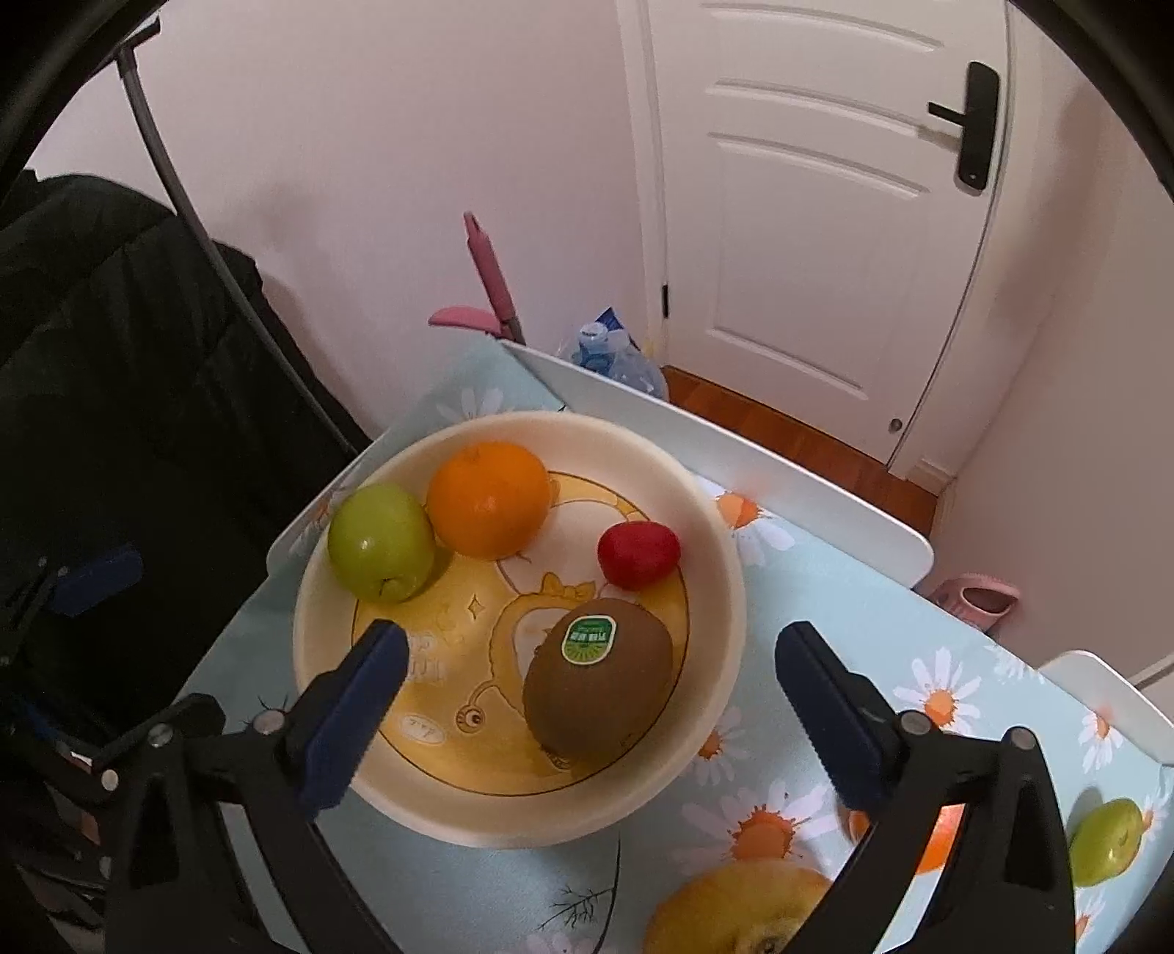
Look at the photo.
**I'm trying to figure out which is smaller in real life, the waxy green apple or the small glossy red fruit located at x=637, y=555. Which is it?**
The small glossy red fruit.

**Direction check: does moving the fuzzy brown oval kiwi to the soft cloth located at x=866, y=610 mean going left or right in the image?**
Right.

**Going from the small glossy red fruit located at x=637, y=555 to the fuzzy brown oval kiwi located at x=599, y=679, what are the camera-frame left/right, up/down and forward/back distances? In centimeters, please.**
1.6 cm to the left, 3.7 cm down and 4.2 cm back.

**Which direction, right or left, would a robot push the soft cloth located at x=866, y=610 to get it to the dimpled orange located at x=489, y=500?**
Left.

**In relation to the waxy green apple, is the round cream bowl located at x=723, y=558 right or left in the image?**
Right.

